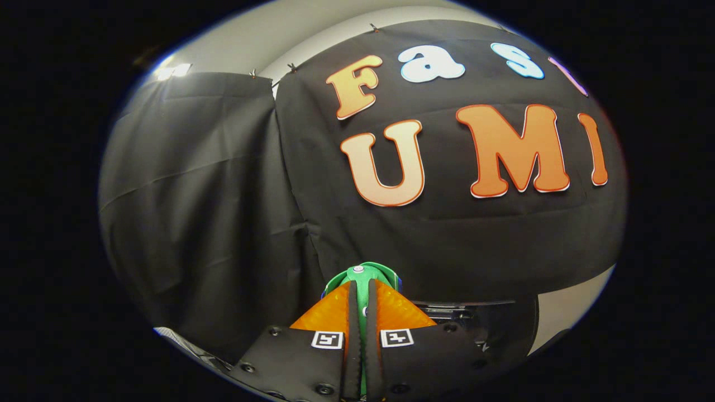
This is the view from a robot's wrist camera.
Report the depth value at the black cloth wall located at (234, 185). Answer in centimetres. 55.7
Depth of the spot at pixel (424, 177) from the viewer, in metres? 0.558
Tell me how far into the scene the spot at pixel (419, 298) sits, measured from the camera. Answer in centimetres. 67.9
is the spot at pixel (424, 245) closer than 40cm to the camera No
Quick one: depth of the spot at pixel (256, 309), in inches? 19.3
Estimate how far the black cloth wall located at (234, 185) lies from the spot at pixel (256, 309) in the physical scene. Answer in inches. 22.5
